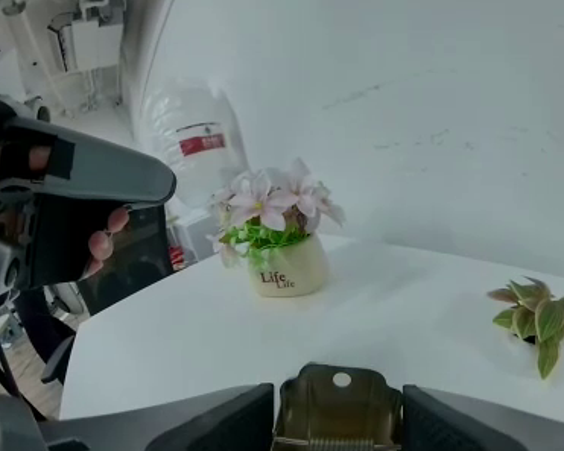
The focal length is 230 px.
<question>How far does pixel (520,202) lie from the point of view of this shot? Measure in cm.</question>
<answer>24.2</answer>
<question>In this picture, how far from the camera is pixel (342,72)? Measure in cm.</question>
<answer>45.8</answer>
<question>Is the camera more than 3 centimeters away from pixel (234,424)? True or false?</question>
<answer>True.</answer>
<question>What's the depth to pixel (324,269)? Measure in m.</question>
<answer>0.334</answer>
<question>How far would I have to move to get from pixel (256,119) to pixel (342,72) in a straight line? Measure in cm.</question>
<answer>37.8</answer>
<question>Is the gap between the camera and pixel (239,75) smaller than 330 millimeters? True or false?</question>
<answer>False.</answer>
